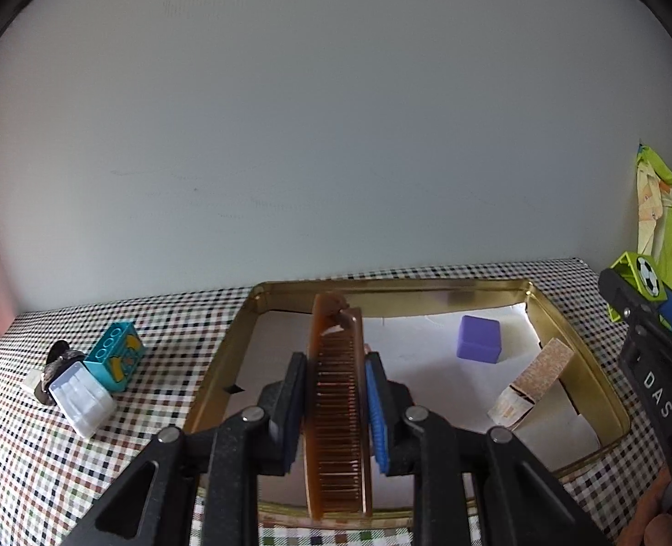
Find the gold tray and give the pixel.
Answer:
[577, 344]

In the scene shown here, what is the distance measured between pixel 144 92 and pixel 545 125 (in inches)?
20.86

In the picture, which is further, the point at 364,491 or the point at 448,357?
the point at 448,357

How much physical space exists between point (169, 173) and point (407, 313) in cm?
30.8

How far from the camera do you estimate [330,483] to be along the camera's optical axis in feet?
0.251

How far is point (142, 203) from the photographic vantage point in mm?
281

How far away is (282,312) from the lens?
267 mm

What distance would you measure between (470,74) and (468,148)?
101 millimetres

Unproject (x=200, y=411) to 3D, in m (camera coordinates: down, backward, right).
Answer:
(0.083, -0.141, -0.082)

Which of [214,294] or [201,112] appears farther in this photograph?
[214,294]

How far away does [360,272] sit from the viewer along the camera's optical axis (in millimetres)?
364

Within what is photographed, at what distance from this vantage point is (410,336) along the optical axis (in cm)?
24.6

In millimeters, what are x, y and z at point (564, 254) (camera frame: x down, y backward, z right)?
(-42, -395, 426)

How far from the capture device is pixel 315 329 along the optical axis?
0.122 metres

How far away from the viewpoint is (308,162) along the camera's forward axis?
292 mm

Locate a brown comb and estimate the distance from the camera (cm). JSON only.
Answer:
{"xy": [338, 417], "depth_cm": 9.4}

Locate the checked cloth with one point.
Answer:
(45, 458)

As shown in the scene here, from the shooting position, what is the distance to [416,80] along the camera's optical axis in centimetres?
25.4

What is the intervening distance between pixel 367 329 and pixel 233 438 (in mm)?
202

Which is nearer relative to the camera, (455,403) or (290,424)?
(290,424)
